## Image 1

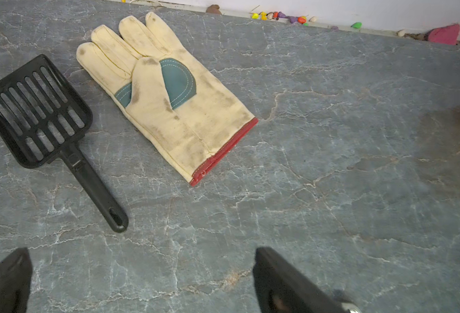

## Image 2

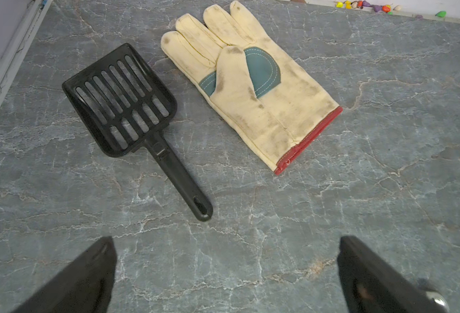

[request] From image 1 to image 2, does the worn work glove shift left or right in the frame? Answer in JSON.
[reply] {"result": "right"}
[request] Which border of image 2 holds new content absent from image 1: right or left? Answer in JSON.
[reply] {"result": "left"}
